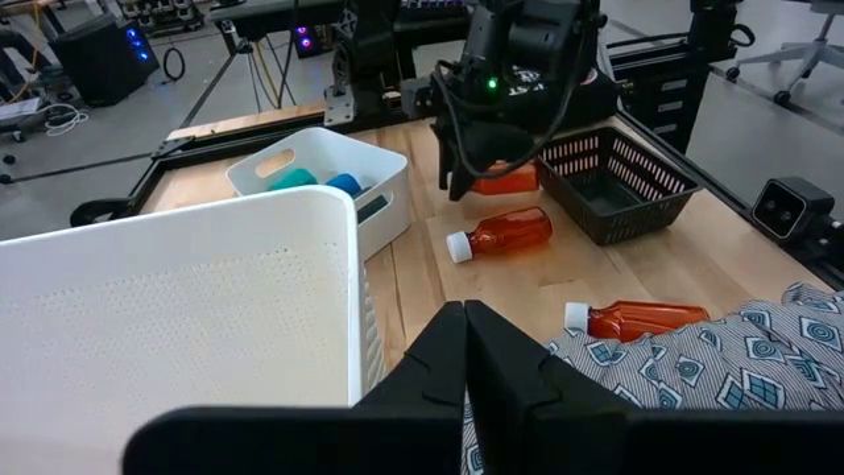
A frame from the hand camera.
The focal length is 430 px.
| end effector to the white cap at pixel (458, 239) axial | 31.2 centimeters. |
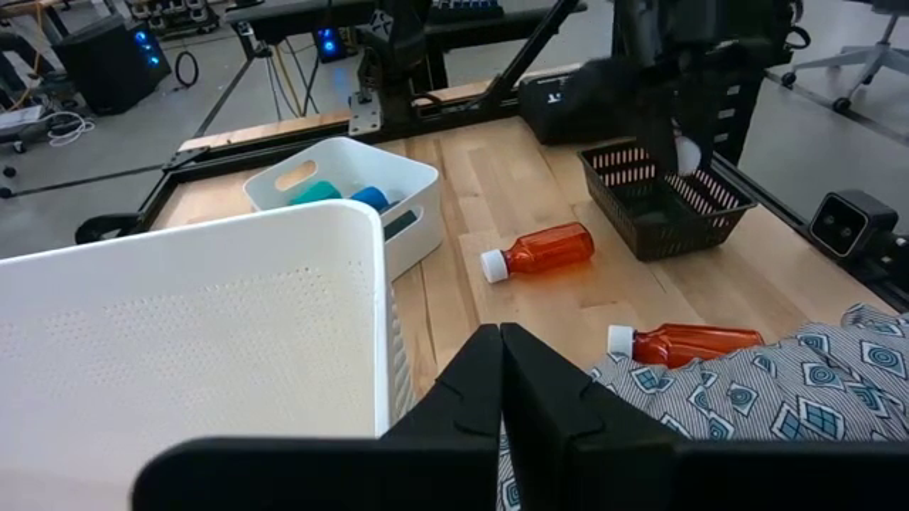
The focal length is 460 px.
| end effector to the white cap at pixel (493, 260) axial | 31.1 centimeters. |
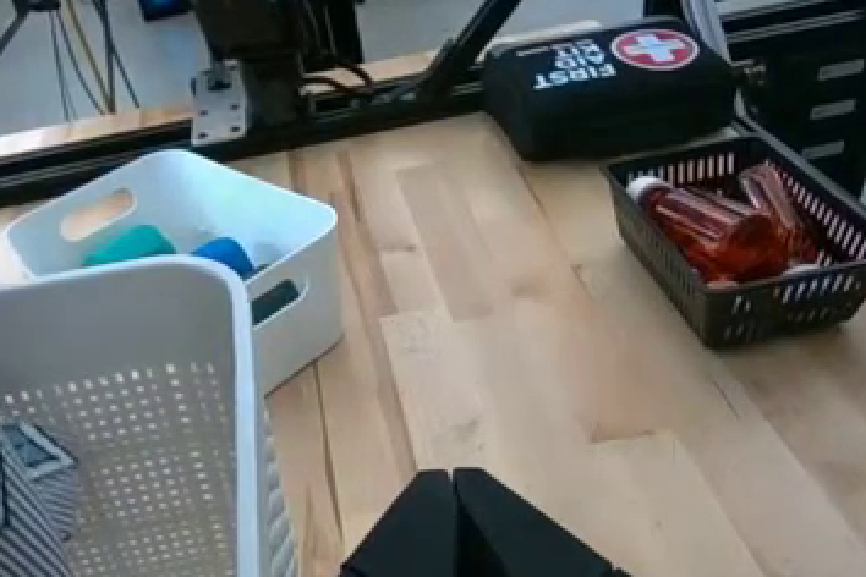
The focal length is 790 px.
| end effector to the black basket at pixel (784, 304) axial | 31.5 centimeters. |
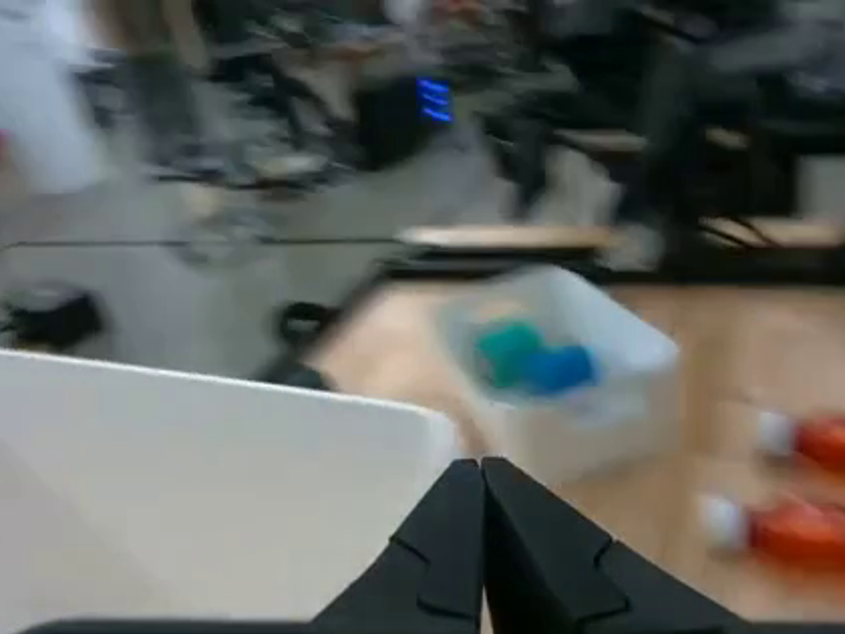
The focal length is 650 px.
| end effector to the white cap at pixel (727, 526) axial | 26.2 centimeters. |
